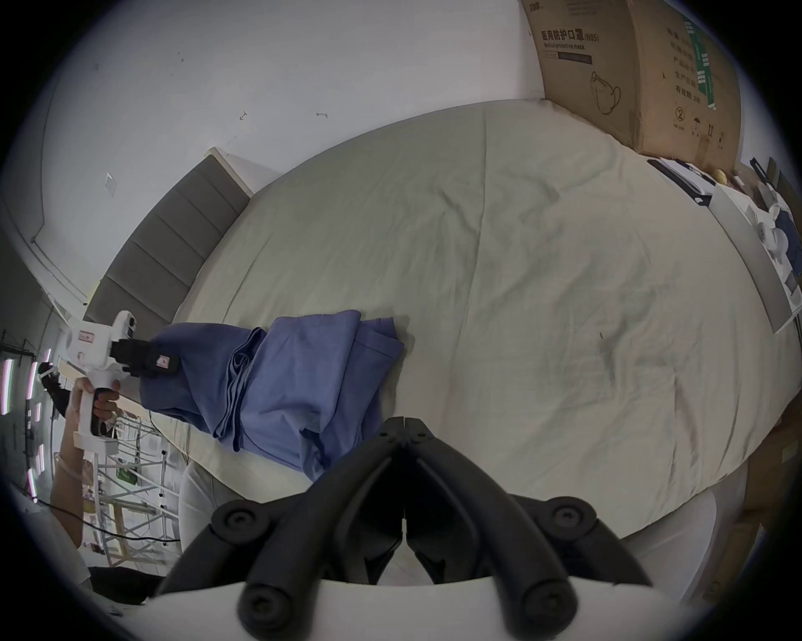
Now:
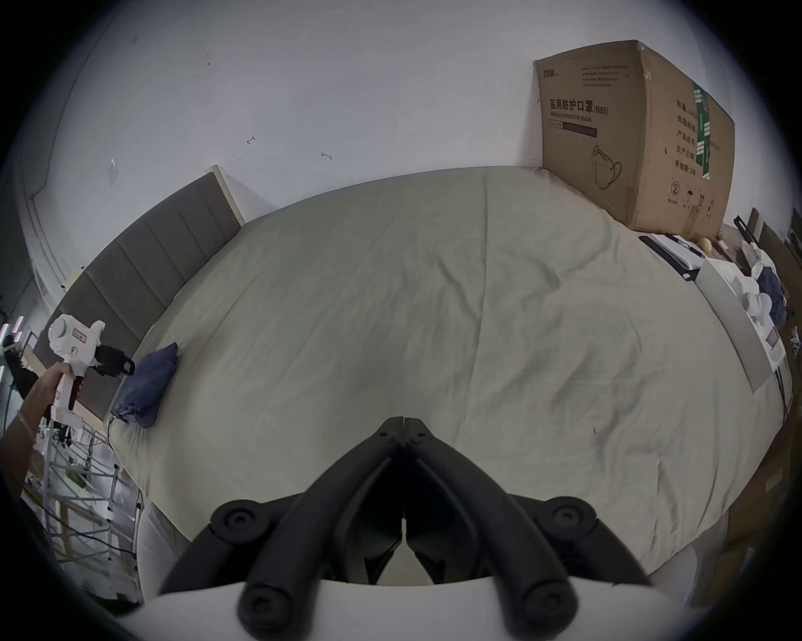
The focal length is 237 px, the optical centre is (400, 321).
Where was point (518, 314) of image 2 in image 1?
[517, 226]
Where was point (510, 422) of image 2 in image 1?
[511, 325]
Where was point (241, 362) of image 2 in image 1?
[264, 309]
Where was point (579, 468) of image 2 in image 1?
[587, 373]
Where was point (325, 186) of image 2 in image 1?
[326, 144]
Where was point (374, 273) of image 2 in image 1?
[378, 209]
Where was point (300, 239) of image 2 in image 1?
[308, 195]
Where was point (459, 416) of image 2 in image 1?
[461, 321]
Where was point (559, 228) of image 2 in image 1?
[560, 151]
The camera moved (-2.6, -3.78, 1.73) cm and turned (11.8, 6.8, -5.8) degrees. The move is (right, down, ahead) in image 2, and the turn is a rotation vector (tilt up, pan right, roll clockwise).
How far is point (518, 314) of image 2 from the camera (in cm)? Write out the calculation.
Same point in image 1: (517, 226)
Lens distortion: too large to triangulate
Depth by eye: about 27.1 cm
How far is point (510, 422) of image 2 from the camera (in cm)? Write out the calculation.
Same point in image 1: (511, 325)
Lens distortion: too large to triangulate
Depth by eye: about 19.0 cm
